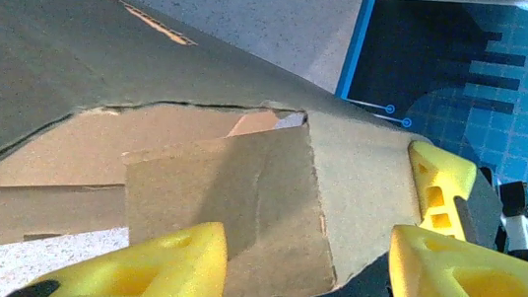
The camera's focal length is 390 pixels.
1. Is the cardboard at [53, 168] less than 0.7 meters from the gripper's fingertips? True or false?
True.
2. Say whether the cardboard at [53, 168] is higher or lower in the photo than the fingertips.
Higher.
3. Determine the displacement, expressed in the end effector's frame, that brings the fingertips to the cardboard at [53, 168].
Left 0.224 meters / down 0.130 meters / forward 0.200 meters.
